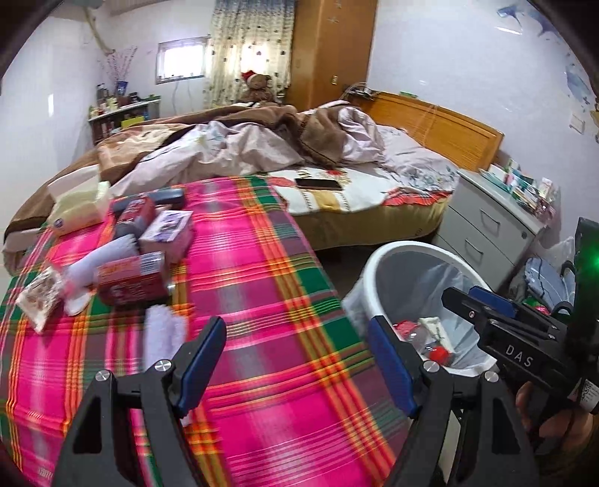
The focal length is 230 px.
- Please estimate how far the crumpled white tissue at pixel 163,333 lies from the unmade bed at pixel 262,150. Give it in cm.
= 74.2
- Hey, which is nearer the camera, the pink box at pixel 169,229 or the plaid-covered table at pixel 262,337?
= plaid-covered table
- Compare the depth of the unmade bed at pixel 262,150 and the crumpled white tissue at pixel 163,333; which is closer to the camera?
= crumpled white tissue
- What distance is the phone at pixel 318,184 from the camera at in cm?
= 75.3
